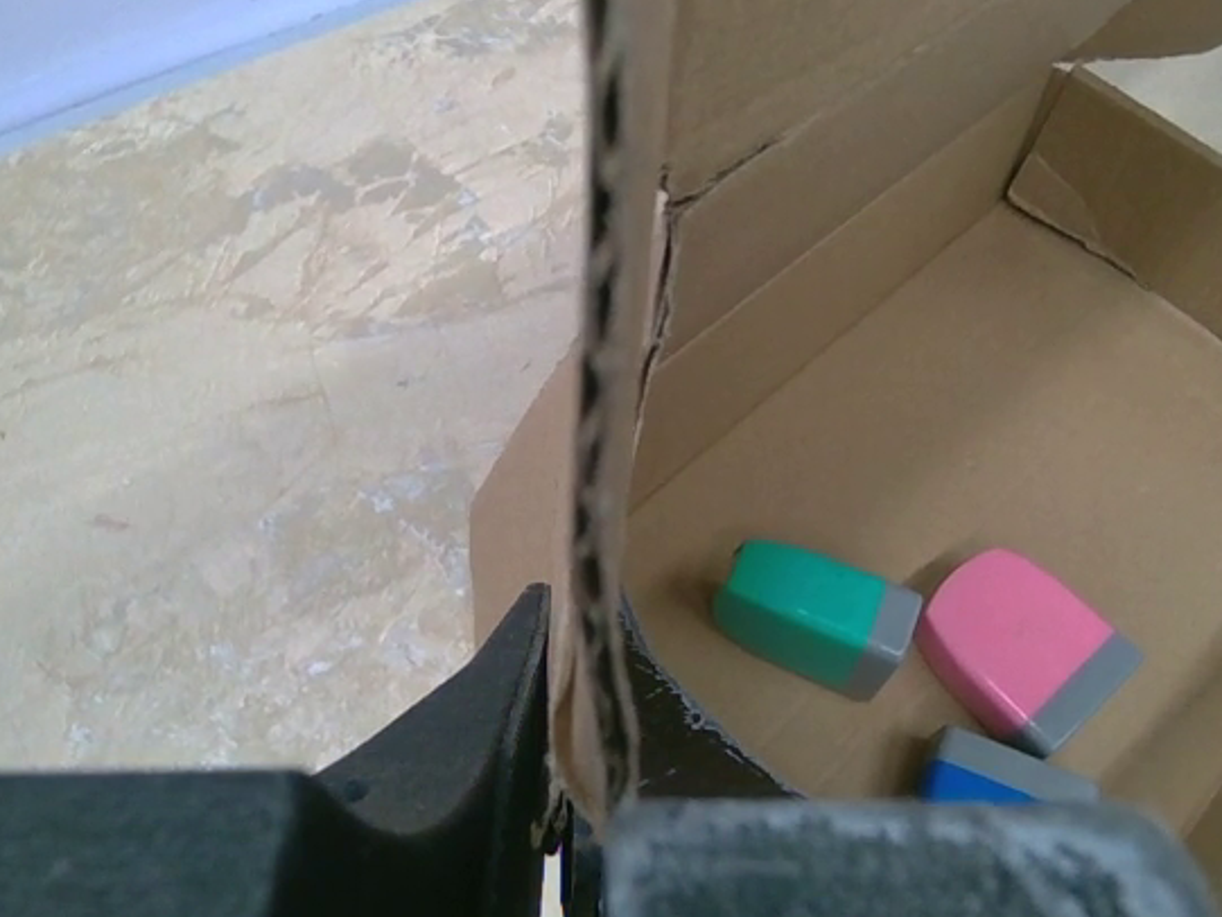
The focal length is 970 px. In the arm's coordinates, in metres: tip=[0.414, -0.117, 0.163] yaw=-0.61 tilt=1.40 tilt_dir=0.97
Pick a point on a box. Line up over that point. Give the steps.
Box: pixel (1024, 342)
Going straight down, the gripper lands at: (610, 797)
Error right in the picture ≈ 0.147 m
Error up in the picture ≈ 0.154 m
Picture right, in the arm's axes = (cos(yaw), sin(yaw)) = (cos(-0.61), sin(-0.61)) = (0.820, -0.573)
Picture up, in the arm's axes = (-sin(yaw), cos(yaw)) = (0.573, 0.820)
Move = error right × picture right + error up × picture up = 0.147 × (0.820, -0.573) + 0.154 × (0.573, 0.820) = (0.209, 0.042) m
Target = tip + move = (0.414, -0.117) + (0.209, 0.042) = (0.623, -0.075) m
Distance to move = √(0.209² + 0.042²) = 0.213 m
Already lined up (within 0.02 m)? 0.213 ≥ 0.02, so no
